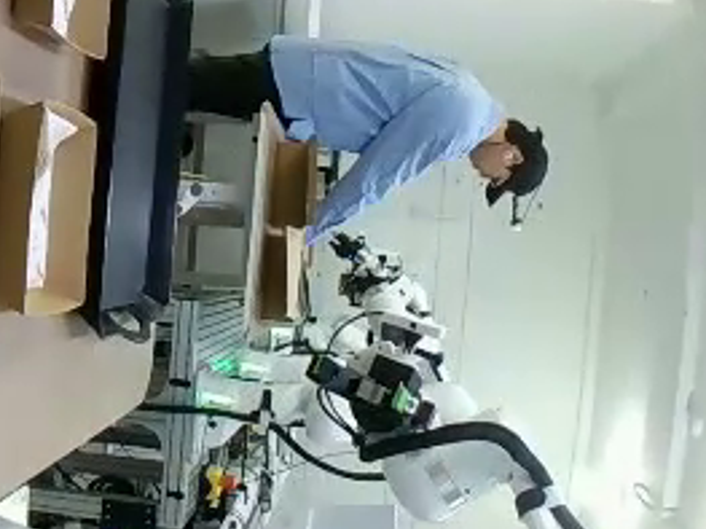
**Question:** Camera-to-spot at pixel (87, 304) range?
**Answer:** 82 cm

**Question:** Depth estimate for the spot at pixel (503, 55), please.
**Answer:** 491 cm

**Question:** Checking: how far is the spot at pixel (441, 447) from the spot at pixel (503, 55)?
**Answer:** 407 cm

